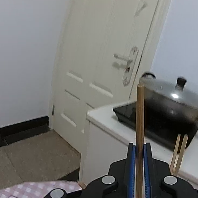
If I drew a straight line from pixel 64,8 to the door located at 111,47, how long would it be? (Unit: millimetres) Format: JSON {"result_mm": 733}
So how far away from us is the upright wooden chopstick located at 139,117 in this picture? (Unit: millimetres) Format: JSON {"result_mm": 113}
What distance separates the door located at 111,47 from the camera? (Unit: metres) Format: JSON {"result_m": 1.107}
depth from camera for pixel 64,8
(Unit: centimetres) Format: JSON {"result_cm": 140.1}
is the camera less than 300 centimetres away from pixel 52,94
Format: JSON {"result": true}
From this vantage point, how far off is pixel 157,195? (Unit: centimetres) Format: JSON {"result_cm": 6.5}
